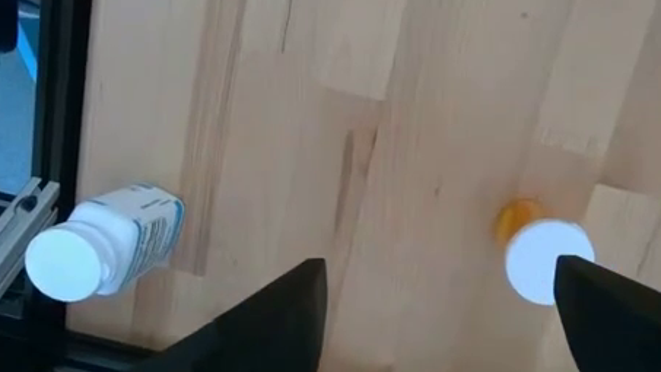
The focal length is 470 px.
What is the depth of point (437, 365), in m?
0.33
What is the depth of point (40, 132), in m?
0.31
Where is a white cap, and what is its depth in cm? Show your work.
Pixel: (549, 238)
Edges: (516, 289), (574, 225)
Size in pixels = √((574 − 516)² + (289 − 225)²) = 86 px
Real size ≈ 4.3 cm
Depth = focal length × real size / size in pixels = 470 × 4.3 / 86 = 23.5 cm
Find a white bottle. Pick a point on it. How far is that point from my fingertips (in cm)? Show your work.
Where the fingertips would meet: at (448, 277), depth ≈ 10.9 cm
White bottle: at (88, 256), depth ≈ 23.6 cm
Forward = object depth − fingertip depth = 23.6 − 10.9 = 12.7 cm
Right of the fingertips ≈ -17.0 cm
Down from the fingertips ≈ 1.1 cm
Total distance = √(forward² + right² + down²) = √(12.7² + (-17.0)² + 1.1²) = 21.2 cm
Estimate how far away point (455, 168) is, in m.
0.30
